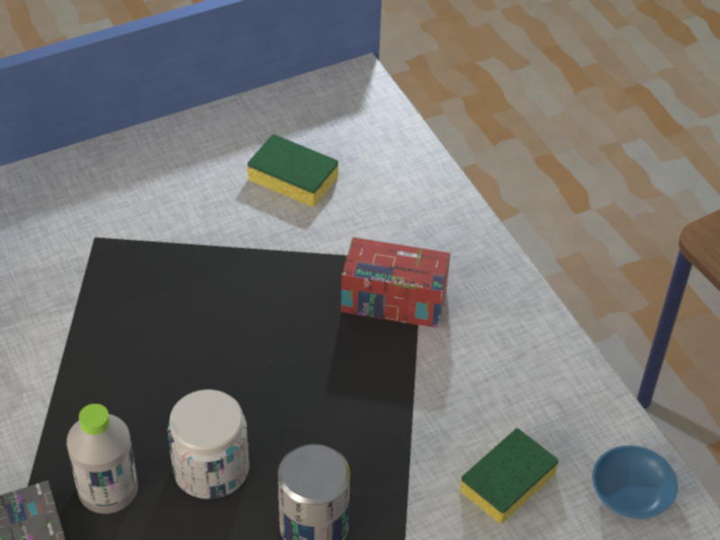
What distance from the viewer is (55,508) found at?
4.992ft

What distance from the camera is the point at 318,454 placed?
58.06 inches

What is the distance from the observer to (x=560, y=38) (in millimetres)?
3388

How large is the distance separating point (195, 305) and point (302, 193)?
0.218m

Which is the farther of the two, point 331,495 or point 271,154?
point 271,154

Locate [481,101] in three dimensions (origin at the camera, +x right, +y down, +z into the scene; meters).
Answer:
(0.275, -0.383, 3.233)

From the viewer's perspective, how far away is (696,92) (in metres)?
3.272

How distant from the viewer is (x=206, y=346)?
1704mm

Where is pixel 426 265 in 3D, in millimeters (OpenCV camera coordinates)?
(79, -6, 1706)

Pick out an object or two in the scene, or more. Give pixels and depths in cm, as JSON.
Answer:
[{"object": "box", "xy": [394, 282], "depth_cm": 168.7}, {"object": "bottle", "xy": [102, 460], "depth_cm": 147.8}]

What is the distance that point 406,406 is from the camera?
5.425 ft

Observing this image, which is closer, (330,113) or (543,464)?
(543,464)

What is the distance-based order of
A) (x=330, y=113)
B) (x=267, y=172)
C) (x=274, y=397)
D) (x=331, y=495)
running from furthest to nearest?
1. (x=330, y=113)
2. (x=267, y=172)
3. (x=274, y=397)
4. (x=331, y=495)

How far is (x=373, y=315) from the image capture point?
173.7cm

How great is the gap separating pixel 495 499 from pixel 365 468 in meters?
0.152

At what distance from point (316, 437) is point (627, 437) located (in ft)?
1.170

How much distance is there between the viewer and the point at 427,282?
168.8 cm

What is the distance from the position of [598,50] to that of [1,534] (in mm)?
2231
